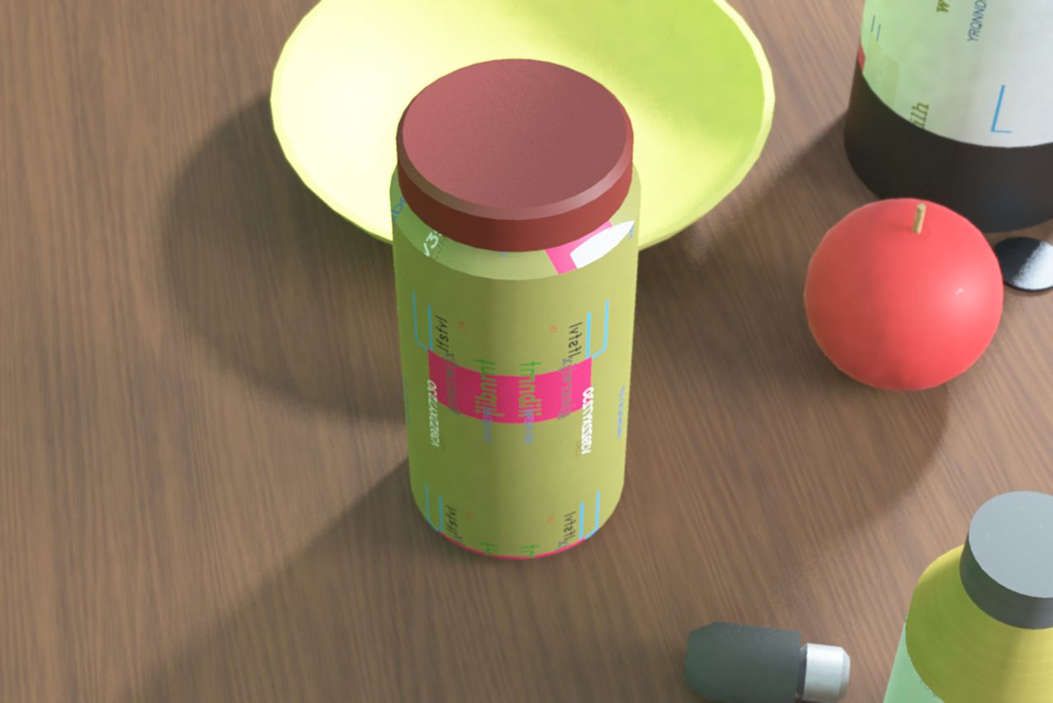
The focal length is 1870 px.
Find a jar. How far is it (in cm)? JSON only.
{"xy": [516, 302], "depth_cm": 46.5}
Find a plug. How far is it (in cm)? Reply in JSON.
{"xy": [763, 665], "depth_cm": 50.6}
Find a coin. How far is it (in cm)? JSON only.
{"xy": [1025, 263], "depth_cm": 63.2}
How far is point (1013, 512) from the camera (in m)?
0.44
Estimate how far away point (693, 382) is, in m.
0.60
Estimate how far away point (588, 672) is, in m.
0.53
